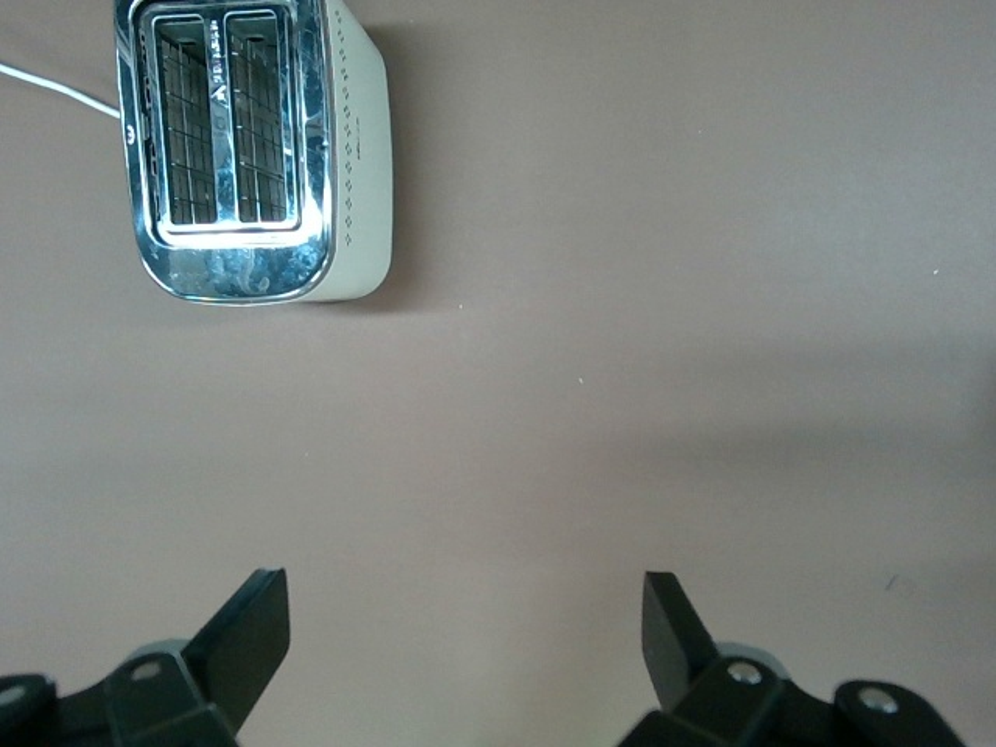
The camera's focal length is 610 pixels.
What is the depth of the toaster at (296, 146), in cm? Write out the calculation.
True size ~ 20.6 cm
Edge pixels: (124, 155), (389, 142)
Size in the image = sqrt((389 - 124)**2 + (155 - 142)**2) = 265 px
Depth = focal length * true size / size in the image = 610 * 20.6 / 265 = 47.4 cm
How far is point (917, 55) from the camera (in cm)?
53.5
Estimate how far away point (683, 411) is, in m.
0.592
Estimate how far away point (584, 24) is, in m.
0.556
